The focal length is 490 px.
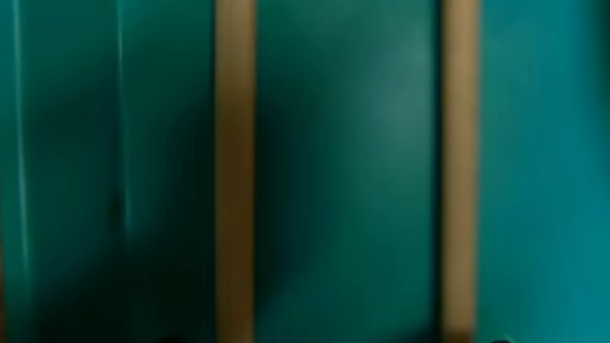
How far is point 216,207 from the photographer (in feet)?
0.327

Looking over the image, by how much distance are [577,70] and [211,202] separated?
80 mm

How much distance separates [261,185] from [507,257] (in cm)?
5.4

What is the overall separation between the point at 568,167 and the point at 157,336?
0.093m

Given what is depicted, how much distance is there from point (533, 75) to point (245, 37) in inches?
2.32

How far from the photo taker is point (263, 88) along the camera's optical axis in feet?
0.323

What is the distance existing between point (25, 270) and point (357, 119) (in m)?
0.066

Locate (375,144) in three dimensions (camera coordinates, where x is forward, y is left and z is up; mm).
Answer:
(100, -14, 5)

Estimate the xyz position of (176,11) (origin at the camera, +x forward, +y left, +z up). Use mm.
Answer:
(97, 24, 31)

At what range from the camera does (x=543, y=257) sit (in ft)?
0.337

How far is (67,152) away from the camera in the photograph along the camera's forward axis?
92 mm

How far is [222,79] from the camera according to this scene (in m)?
0.097

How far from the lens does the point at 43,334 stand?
0.090 metres

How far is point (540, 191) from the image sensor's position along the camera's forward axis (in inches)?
3.99

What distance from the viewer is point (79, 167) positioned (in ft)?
0.307

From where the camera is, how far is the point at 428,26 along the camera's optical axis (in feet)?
0.322

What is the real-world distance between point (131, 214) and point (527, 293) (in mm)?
85

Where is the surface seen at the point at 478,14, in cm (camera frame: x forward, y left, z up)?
(9.8, -3.5, 3.2)
